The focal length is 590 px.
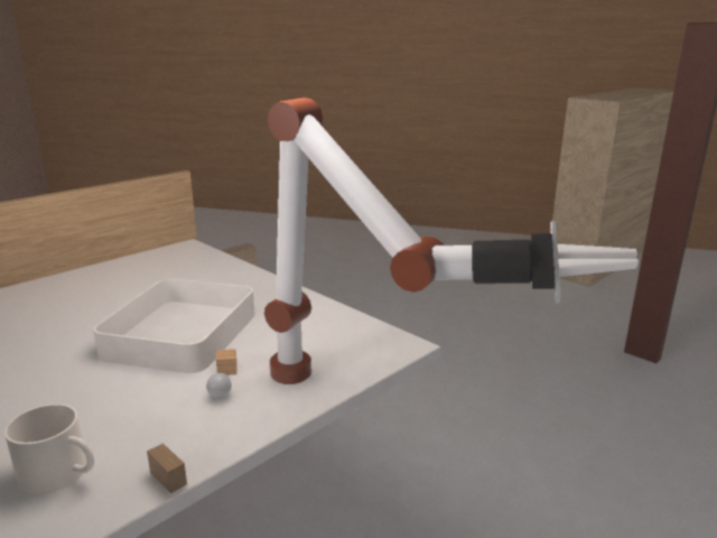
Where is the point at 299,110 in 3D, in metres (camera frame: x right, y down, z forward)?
(-0.088, -0.236, 0.886)

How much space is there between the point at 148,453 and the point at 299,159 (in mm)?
486

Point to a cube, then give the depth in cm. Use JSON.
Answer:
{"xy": [226, 361], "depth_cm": 109.3}

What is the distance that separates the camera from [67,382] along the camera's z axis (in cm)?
107.9

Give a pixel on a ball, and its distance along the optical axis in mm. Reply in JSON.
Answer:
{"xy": [219, 386], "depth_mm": 1012}

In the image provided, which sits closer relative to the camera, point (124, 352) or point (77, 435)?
point (77, 435)

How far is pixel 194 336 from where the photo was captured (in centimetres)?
123.6

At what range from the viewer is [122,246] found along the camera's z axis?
1669 millimetres

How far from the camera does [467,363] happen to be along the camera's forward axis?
2.373m

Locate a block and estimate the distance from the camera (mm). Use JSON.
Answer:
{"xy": [167, 467], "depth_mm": 815}

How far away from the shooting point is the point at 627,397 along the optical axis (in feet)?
7.080

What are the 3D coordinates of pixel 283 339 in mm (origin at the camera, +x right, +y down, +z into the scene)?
(-132, 124, 1056)

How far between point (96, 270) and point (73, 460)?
0.847 m

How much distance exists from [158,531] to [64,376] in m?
0.686

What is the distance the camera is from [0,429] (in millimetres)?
952

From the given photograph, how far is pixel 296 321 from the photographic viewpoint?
103.7 cm

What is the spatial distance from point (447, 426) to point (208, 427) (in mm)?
1200

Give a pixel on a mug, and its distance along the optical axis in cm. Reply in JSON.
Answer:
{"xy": [48, 455], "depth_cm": 80.4}

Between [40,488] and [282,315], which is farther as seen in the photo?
[282,315]

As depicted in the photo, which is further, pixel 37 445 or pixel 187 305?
pixel 187 305

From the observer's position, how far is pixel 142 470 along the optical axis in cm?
86.5
